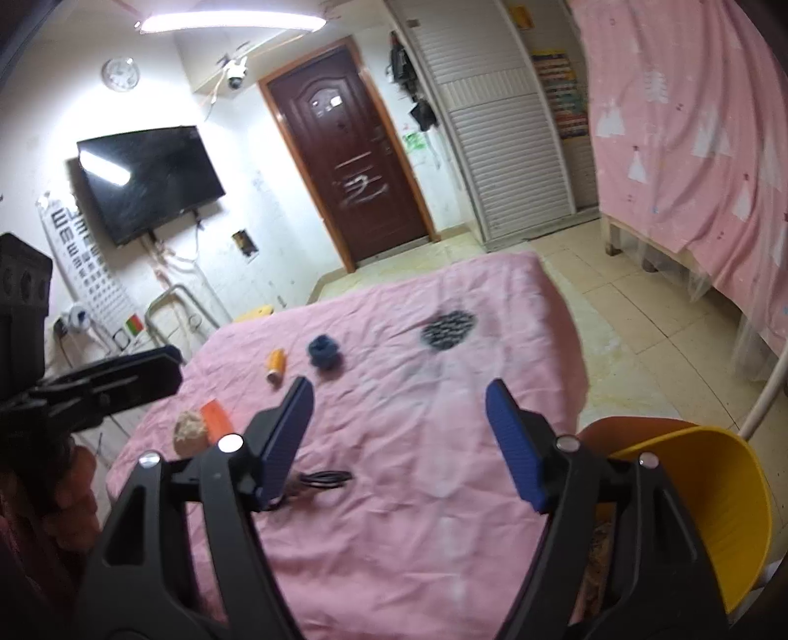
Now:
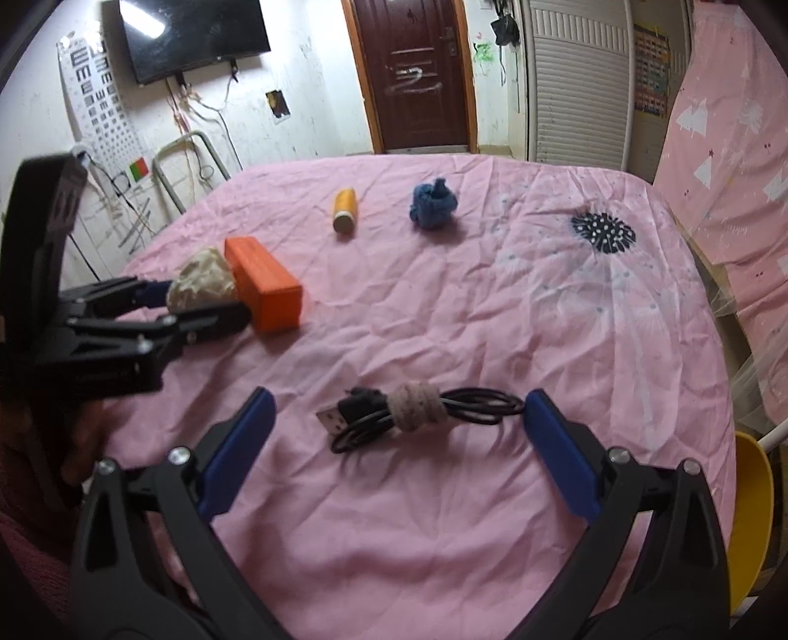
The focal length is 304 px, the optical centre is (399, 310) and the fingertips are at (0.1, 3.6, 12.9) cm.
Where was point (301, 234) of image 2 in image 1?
[253, 387]
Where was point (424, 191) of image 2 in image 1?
[312, 346]
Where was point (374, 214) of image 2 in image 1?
[295, 365]
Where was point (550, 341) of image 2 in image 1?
[376, 434]
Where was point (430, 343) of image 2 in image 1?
[311, 449]
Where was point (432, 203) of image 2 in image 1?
[317, 354]
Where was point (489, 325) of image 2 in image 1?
[342, 432]
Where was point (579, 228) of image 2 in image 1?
[428, 335]
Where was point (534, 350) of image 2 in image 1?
[364, 443]
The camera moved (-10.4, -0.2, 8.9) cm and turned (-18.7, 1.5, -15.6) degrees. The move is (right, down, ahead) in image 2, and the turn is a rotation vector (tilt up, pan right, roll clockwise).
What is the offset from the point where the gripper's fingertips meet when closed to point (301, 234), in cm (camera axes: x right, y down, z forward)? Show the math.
In image 1: (253, 387)
Lens distortion: too large to triangulate
Depth: about 22.7 cm
Right of the camera: about -7.8 cm
Down from the camera: about -6.0 cm
Offset = (right, down, depth) - fingertips = (-7.8, -6.0, 22.7) - (0.1, 3.6, 12.9) = (-7.9, -9.6, 9.8) cm
If I closed now, would that point be between the fingertips? no
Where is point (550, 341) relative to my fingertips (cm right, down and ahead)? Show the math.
In image 1: (376, 434)
Lens distortion: too large to triangulate
Depth: about 12.5 cm
Right of the camera: about 6.9 cm
Down from the camera: about 1.4 cm
Offset = (right, down, depth) - fingertips = (6.9, 1.4, 12.5) - (0.1, 3.6, 12.9) = (6.8, -2.2, -0.4) cm
If I closed now, would that point be between the fingertips? no
